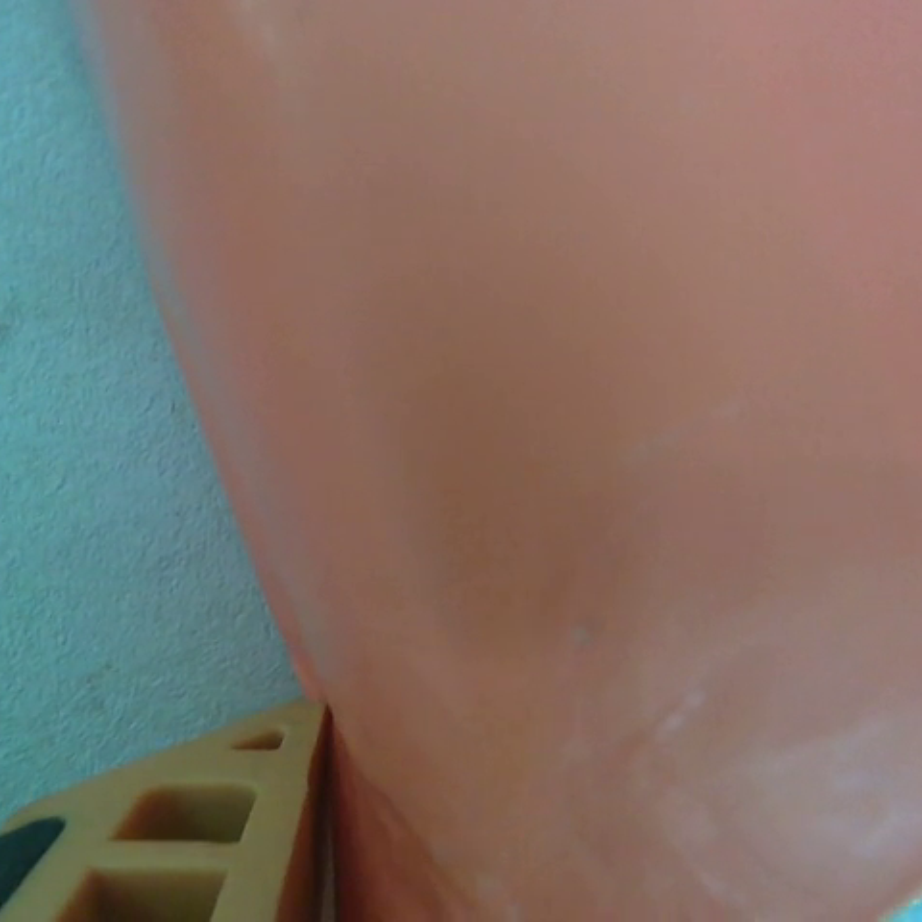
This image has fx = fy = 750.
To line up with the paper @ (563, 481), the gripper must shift right.
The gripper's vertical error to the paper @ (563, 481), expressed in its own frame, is 24 millimeters up.
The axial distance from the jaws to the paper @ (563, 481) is 21 millimeters.
